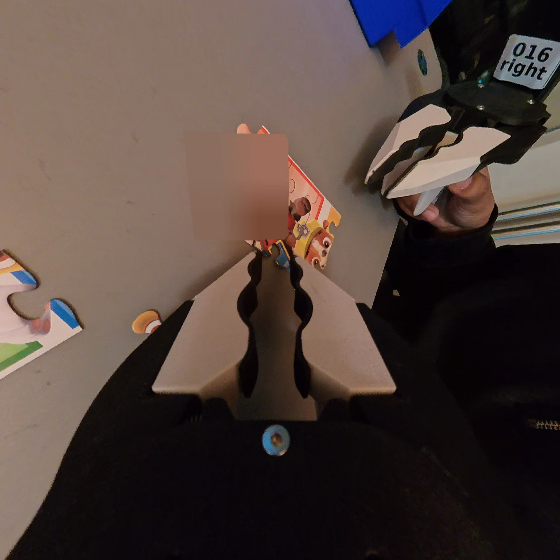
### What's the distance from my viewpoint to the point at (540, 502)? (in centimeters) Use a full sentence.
From where the picture was taken, the point at (540, 502) is about 17.5cm away.

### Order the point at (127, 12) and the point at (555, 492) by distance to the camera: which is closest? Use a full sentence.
Between the point at (127, 12) and the point at (555, 492), the lens is nearest to the point at (127, 12).

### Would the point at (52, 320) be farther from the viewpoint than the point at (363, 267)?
No

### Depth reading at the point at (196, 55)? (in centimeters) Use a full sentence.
The distance between the lens and the point at (196, 55) is 13.4cm.

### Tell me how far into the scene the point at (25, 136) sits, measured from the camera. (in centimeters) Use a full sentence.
Relative to the camera, the point at (25, 136) sits at a depth of 9.0cm.

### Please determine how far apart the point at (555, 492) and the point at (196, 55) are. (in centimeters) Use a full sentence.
Going straight from the point at (555, 492) to the point at (196, 55) covers 38.2cm.

